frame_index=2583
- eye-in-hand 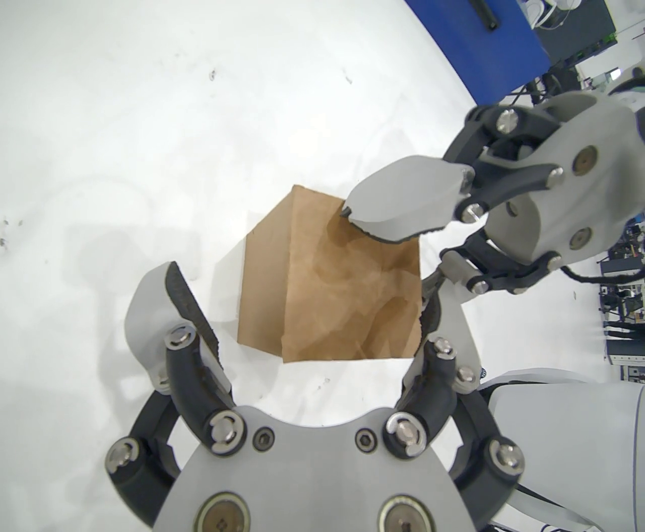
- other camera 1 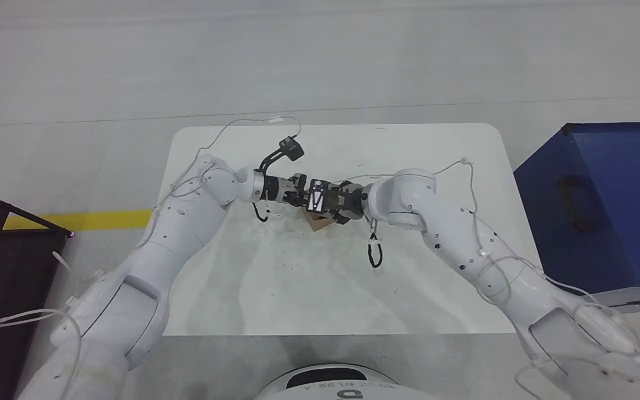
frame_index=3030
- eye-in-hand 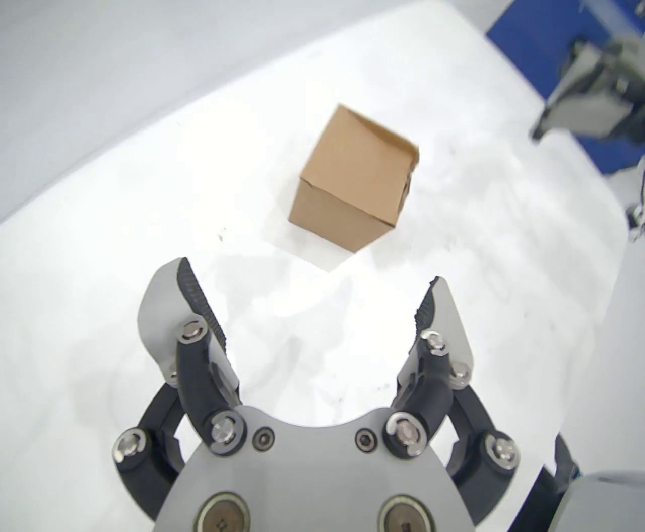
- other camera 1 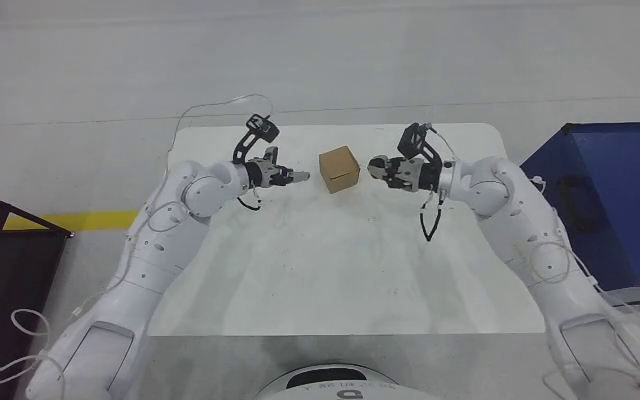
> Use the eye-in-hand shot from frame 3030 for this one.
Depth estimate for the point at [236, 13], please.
115.4 cm.
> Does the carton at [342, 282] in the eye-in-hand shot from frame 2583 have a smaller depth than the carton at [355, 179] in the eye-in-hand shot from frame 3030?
Yes.
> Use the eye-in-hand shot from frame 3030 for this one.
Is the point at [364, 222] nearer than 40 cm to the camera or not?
Yes.
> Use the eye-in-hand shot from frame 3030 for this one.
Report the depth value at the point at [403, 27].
36.1 cm.
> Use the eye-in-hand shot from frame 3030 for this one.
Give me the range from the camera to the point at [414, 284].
27.1 cm.
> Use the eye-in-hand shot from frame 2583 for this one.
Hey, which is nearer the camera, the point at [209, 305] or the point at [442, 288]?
The point at [442, 288].
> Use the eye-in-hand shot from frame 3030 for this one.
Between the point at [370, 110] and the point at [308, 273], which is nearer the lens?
The point at [308, 273].
